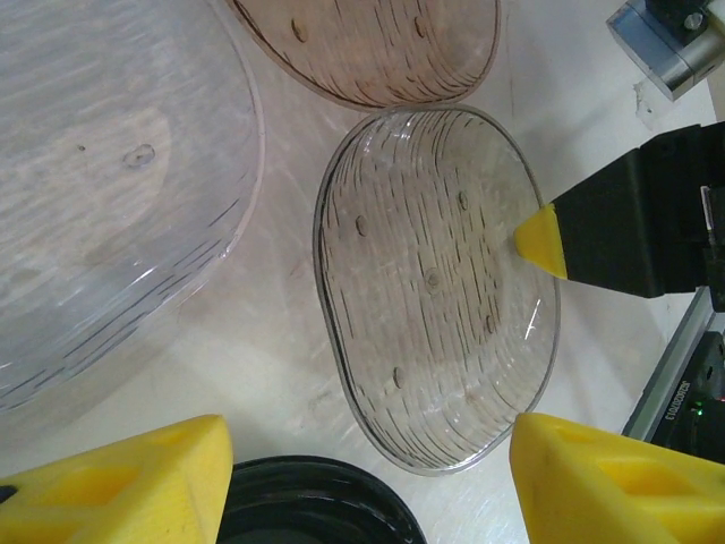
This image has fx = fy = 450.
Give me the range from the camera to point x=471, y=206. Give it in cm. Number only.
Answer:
22.2
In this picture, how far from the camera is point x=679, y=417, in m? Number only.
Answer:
0.336
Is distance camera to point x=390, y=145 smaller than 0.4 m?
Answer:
Yes.
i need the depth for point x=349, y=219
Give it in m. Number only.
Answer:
0.178
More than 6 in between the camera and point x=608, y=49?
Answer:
Yes.
